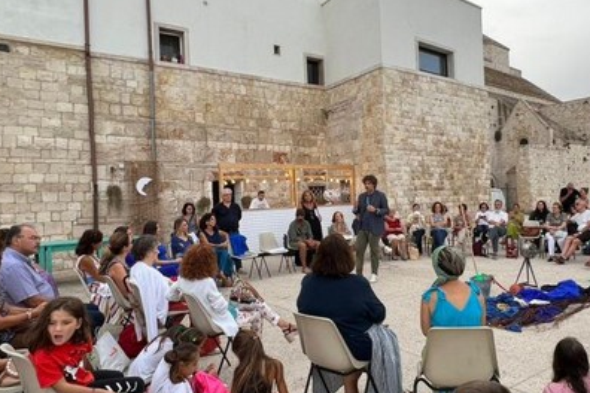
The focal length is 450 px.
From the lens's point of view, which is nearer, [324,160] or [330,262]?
[330,262]

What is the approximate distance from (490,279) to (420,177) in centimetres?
743

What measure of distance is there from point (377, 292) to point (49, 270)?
20.9ft

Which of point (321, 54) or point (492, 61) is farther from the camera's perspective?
point (492, 61)

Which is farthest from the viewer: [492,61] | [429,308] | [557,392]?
[492,61]

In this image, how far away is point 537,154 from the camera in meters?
19.2

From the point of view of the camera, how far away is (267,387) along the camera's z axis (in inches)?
113

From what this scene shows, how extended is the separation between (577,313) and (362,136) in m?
8.34

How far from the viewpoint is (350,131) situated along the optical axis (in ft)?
42.3

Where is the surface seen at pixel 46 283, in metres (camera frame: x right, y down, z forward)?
(-2.08, 0.76, 4.38)

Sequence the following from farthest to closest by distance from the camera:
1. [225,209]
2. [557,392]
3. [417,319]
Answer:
1. [225,209]
2. [417,319]
3. [557,392]

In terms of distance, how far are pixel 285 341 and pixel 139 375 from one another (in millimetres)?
1967

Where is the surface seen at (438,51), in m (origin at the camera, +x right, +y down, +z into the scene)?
(4.49, -4.47, 13.40)

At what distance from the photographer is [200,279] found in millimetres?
3793

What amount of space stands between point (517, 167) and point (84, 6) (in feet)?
58.3

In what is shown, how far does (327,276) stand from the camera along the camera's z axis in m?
3.01

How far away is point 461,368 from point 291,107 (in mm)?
11280

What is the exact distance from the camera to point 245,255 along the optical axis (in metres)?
8.71

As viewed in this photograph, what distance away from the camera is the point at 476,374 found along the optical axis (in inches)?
97.7

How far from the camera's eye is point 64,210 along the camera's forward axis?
1043cm

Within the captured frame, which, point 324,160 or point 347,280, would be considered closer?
point 347,280

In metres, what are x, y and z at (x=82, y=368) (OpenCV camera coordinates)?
(-1.16, 0.98, 2.83)

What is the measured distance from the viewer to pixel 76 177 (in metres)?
10.6
